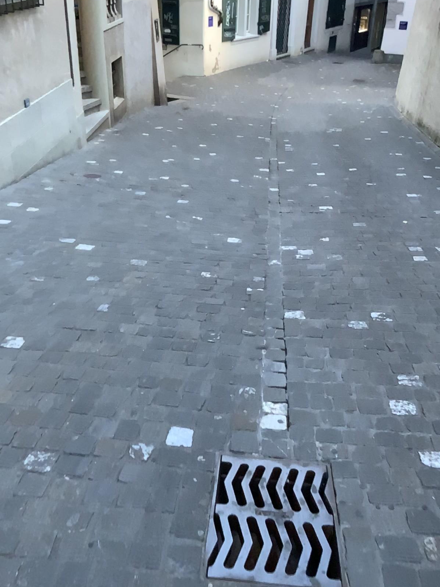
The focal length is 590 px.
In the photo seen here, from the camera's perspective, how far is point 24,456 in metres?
1.94

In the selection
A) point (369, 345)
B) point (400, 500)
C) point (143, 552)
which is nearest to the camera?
point (143, 552)

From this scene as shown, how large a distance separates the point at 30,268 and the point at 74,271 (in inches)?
10.3

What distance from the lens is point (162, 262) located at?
374 centimetres

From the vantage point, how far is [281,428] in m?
2.18

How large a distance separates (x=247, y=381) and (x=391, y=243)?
220 centimetres

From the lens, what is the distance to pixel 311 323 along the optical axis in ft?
9.92

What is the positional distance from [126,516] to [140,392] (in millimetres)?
664

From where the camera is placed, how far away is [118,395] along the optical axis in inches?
90.9

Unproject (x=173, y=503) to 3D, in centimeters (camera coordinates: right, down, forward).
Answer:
(-14, 64, 180)

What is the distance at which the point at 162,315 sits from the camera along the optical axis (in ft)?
9.90

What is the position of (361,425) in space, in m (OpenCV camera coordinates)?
(0.52, 0.49, 2.20)

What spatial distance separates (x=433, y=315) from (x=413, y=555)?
169 cm

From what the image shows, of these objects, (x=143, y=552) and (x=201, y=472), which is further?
(x=201, y=472)

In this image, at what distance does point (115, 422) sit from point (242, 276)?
166 centimetres

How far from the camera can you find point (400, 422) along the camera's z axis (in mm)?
2203

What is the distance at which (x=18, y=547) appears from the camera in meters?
1.60

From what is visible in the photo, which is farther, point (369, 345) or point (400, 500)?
point (369, 345)

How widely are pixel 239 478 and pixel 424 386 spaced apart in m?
0.92

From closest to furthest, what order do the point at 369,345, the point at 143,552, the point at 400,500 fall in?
the point at 143,552 < the point at 400,500 < the point at 369,345

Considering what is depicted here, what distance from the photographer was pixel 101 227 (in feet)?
14.2

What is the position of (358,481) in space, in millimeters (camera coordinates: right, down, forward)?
(451, 610, 1926)
